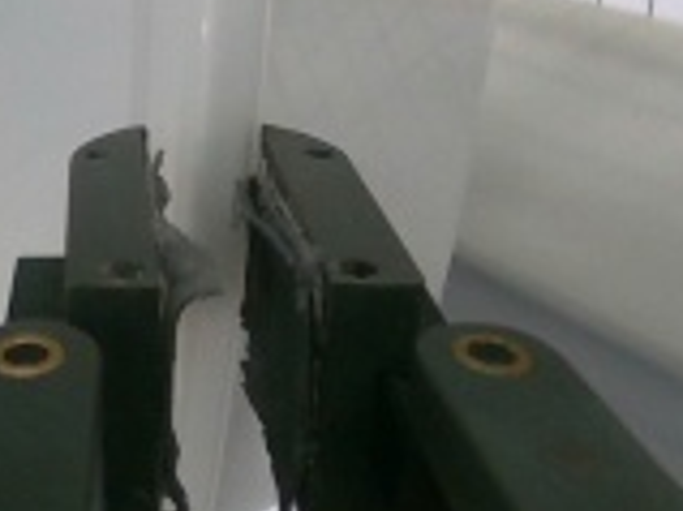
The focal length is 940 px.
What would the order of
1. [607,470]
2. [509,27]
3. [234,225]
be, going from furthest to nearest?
[509,27]
[234,225]
[607,470]

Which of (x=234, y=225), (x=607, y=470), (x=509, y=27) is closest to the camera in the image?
(x=607, y=470)

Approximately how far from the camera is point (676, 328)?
0.36 m

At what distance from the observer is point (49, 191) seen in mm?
149

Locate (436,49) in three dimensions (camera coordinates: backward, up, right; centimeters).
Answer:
(-16.2, 3.5, 1.5)

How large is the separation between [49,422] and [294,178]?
0.04m

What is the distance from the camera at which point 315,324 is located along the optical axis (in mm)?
79

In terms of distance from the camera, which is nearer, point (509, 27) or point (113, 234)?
point (113, 234)

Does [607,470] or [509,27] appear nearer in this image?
[607,470]

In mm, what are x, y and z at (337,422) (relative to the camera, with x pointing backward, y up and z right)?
(-80, -14, -1)

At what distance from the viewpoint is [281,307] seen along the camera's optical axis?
0.09m

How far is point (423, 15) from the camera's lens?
0.502 feet

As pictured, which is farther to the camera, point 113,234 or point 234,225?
point 234,225

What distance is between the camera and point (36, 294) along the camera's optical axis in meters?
0.08

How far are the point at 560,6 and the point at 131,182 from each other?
16.56 inches

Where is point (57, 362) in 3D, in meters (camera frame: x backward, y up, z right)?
(-0.066, -0.008, -0.020)

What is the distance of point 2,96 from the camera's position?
0.489 ft

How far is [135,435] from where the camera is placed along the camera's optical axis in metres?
0.07

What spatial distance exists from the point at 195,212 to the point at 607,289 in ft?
0.95

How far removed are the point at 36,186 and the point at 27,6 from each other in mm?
32

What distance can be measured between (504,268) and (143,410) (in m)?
0.32

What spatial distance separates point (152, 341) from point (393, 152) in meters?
0.10

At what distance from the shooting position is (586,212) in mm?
393
